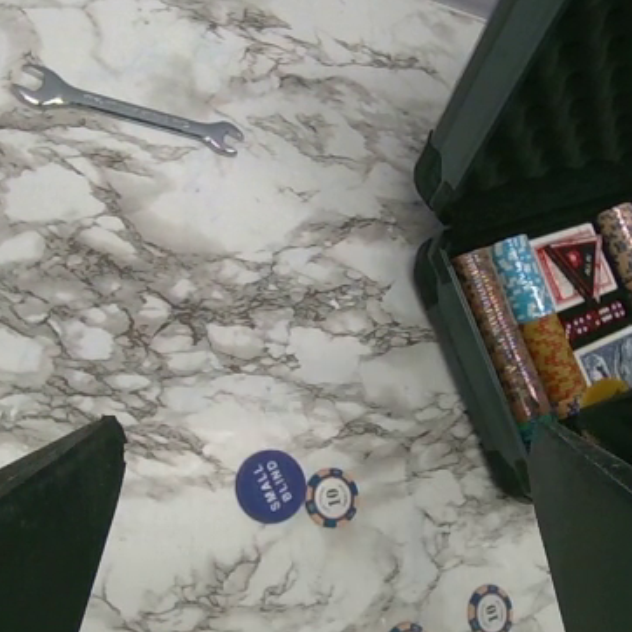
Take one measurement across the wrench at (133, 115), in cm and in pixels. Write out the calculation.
Real size ≈ 12.6 cm
Edge pixels: (38, 86), (225, 143)
Size in pixels = √((225 - 38)² + (143 - 86)²) = 195 px
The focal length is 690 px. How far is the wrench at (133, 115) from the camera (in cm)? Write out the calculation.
Distance = focal length · real size / size in pixels = 690 · 12.6 / 195 = 44.6 cm
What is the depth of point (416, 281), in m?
0.535
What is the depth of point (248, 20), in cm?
53.1
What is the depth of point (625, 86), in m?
0.516
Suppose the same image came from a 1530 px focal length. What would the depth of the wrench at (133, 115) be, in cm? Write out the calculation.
Distance = focal length · real size / size in pixels = 1530 · 12.6 / 195 = 98.9 cm
